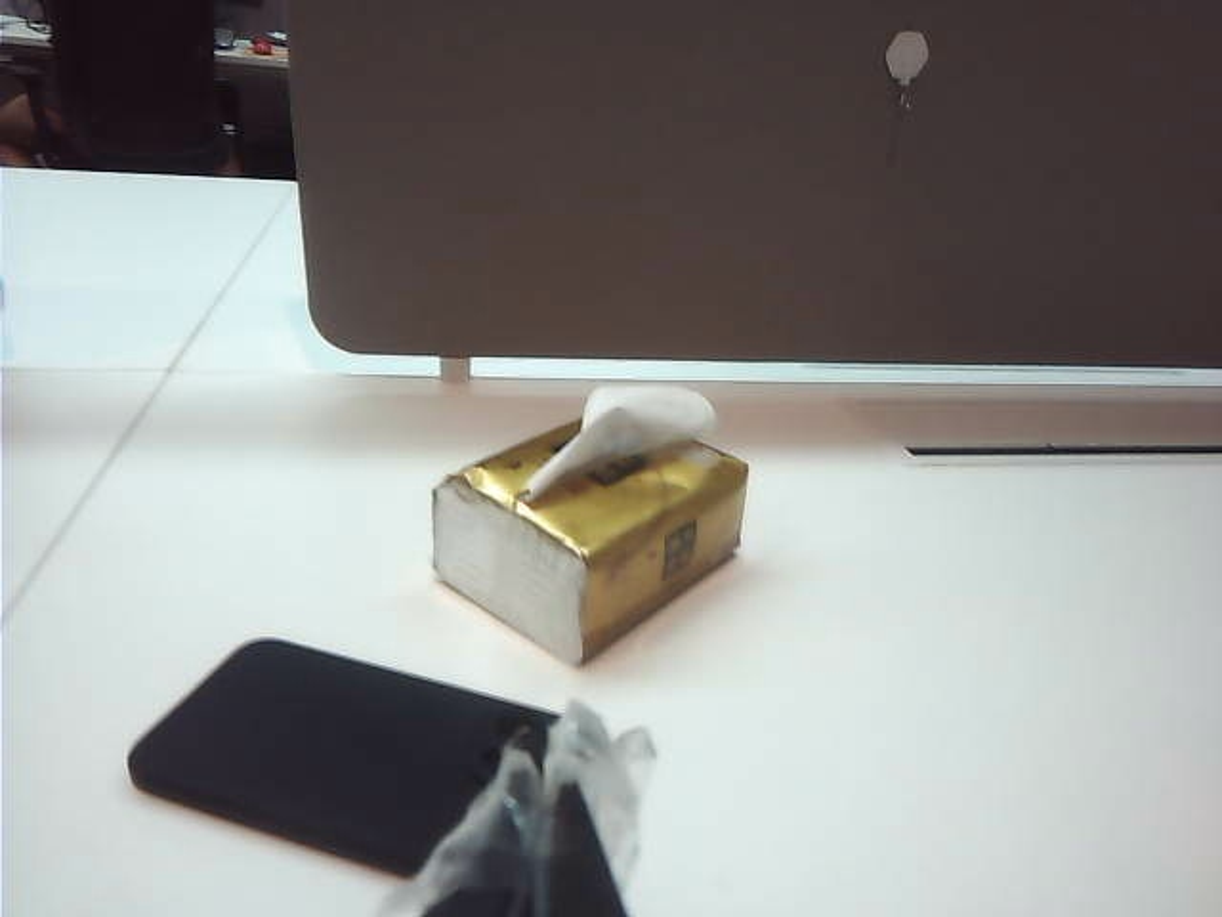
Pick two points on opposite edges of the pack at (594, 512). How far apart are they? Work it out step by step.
Physical size ≈ 13.6 cm
Edges: (471, 601), (689, 445)
Apparent size = √((689 - 471)² + (601 - 445)²) = 268 px
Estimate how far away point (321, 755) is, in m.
0.319
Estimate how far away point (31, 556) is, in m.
0.426
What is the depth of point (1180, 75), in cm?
65.7
